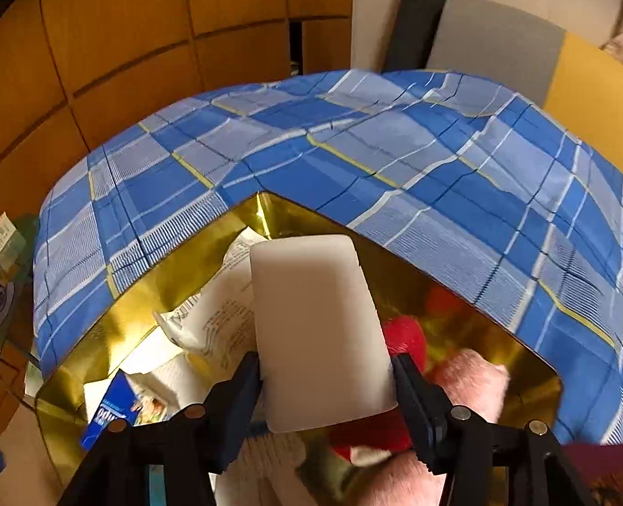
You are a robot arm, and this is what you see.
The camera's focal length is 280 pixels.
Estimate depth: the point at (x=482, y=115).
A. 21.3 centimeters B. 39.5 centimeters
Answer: B
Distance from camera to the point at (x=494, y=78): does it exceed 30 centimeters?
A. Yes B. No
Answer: A
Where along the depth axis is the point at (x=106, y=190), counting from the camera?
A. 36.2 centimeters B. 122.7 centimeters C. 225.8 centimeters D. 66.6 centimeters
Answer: A
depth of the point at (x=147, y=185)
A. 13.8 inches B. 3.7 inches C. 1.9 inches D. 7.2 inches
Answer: A
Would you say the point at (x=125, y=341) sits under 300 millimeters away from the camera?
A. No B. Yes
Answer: B
